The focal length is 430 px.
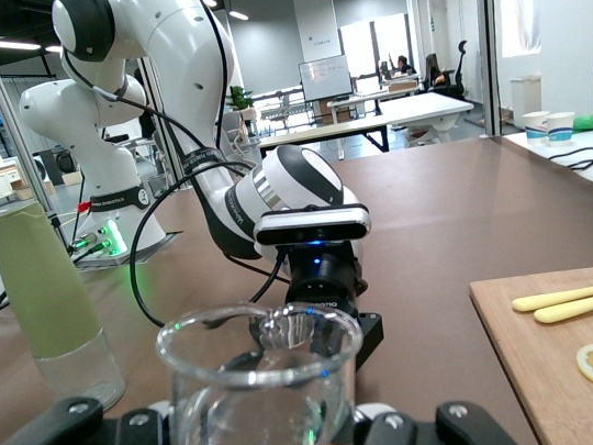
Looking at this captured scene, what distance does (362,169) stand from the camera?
135.1 centimetres

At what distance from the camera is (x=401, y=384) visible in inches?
16.19

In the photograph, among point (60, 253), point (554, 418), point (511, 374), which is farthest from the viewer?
point (60, 253)

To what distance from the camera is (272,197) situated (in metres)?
0.42

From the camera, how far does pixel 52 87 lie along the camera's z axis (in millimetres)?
832

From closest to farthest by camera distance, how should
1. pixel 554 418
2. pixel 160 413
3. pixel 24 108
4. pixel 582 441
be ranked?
pixel 160 413, pixel 582 441, pixel 554 418, pixel 24 108

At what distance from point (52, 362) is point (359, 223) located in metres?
0.34

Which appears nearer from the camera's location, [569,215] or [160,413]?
[160,413]

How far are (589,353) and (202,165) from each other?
424mm

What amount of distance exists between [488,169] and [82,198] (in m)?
1.00

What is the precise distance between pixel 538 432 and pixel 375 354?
0.18 meters

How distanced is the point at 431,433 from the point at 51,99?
923 mm

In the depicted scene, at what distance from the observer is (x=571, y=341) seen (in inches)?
15.31

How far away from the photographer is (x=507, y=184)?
919 mm

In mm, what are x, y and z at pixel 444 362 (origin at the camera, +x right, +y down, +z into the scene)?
(151, 143, 427)

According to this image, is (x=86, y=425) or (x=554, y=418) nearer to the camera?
(x=86, y=425)

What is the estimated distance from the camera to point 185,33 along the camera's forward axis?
1.555ft

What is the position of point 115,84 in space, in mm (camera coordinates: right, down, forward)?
(-337, -258, 800)

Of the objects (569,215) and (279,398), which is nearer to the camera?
(279,398)

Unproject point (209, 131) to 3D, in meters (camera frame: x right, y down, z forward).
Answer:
(-0.103, -0.108, 0.507)

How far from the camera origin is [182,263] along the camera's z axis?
87.1 centimetres

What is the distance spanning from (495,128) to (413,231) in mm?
868

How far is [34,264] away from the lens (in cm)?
41.8
